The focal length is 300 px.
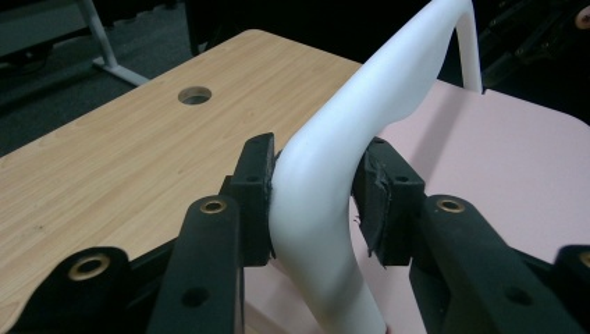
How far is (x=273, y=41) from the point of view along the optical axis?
0.59 meters

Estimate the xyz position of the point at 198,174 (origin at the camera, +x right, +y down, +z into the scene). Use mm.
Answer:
(-112, 8, 347)

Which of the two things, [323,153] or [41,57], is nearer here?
[323,153]

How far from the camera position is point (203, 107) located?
434 millimetres

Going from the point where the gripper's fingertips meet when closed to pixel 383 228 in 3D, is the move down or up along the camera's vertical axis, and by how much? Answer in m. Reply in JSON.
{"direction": "down", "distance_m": 0.022}

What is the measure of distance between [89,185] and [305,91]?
1.036 ft

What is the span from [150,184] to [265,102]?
201 mm

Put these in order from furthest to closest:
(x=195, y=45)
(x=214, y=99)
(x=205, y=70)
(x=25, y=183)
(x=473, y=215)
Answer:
(x=195, y=45) → (x=205, y=70) → (x=214, y=99) → (x=25, y=183) → (x=473, y=215)

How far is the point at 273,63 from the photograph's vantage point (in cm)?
53.3

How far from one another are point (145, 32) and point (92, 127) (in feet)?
6.41

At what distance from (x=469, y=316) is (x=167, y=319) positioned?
51 millimetres

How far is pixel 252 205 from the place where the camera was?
0.270ft

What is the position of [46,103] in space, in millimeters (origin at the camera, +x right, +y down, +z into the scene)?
(-1198, -307, 1443)

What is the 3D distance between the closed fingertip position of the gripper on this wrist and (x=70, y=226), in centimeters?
29.7

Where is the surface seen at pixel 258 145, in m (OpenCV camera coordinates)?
(-0.013, -0.008, 0.105)

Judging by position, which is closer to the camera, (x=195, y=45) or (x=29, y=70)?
(x=195, y=45)

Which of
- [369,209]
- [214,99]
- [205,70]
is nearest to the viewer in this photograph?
[369,209]

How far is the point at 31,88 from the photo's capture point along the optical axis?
151.8cm

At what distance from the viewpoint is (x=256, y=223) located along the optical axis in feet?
0.28

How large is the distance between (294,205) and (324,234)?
0.01m

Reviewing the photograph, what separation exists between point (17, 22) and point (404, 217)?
1.81 meters

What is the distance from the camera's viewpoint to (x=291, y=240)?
0.09m

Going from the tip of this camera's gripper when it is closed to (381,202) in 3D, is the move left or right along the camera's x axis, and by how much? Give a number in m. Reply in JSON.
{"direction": "right", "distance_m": 0.019}

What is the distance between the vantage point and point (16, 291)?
0.818 ft

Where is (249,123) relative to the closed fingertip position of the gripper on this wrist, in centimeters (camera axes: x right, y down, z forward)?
(-6.7, -5.6, 30.8)

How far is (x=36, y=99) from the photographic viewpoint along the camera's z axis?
1.46 m

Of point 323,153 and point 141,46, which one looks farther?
point 141,46
